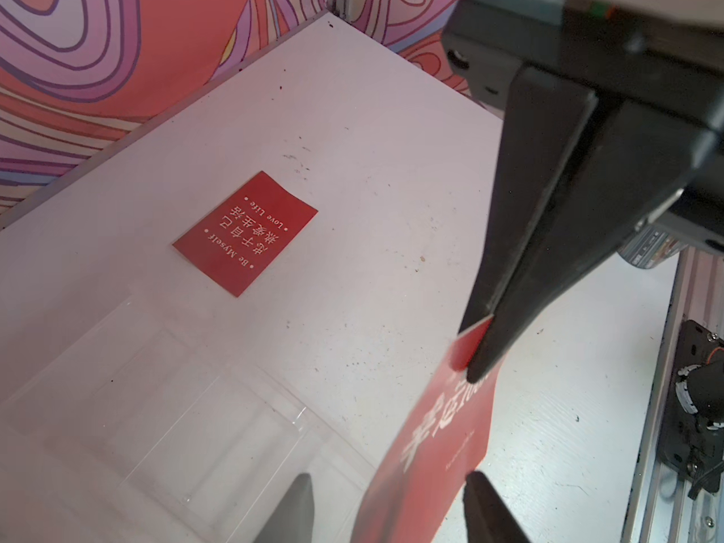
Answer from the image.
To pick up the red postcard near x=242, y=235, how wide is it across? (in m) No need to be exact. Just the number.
0.10
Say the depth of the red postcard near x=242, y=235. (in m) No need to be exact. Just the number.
0.46
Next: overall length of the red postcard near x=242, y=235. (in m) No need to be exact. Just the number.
0.14
